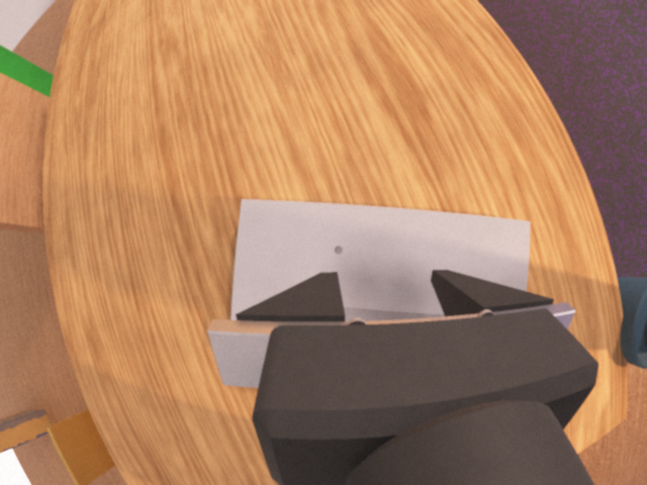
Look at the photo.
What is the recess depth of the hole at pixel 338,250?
About 0.5 cm
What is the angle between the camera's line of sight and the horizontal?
About 80°
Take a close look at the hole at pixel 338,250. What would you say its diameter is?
About 0.6 cm
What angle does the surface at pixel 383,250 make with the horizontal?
About 0°
